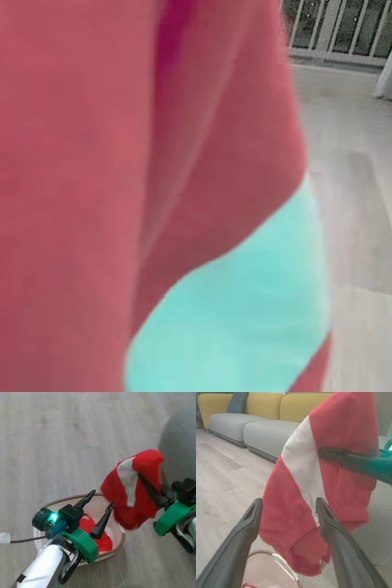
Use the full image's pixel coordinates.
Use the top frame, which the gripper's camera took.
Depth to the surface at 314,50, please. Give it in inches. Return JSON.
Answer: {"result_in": 179.8}
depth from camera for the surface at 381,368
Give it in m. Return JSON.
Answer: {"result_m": 1.088}
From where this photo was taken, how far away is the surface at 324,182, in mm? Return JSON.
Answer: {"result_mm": 2105}
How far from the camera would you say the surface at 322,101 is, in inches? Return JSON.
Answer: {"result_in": 143.2}
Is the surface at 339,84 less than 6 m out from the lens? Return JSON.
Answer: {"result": true}
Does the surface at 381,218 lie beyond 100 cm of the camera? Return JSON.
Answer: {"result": true}
